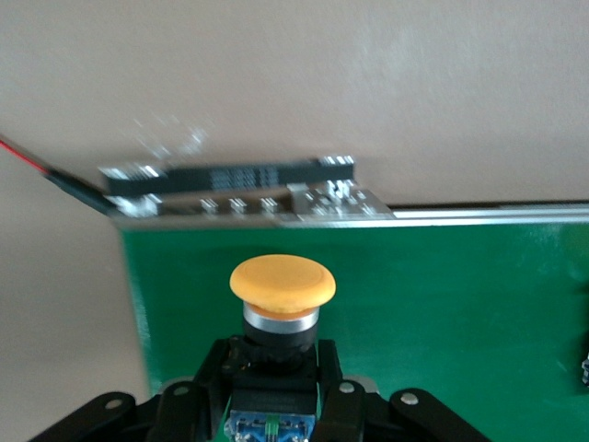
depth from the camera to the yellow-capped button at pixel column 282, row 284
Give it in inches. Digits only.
5.1
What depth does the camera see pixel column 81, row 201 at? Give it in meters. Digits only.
0.226
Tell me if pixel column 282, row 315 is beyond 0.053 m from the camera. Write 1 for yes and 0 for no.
1
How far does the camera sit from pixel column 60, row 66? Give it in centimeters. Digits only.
20.5
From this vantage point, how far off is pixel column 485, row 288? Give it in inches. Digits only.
7.2
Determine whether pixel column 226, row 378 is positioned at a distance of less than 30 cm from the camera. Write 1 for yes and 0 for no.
1
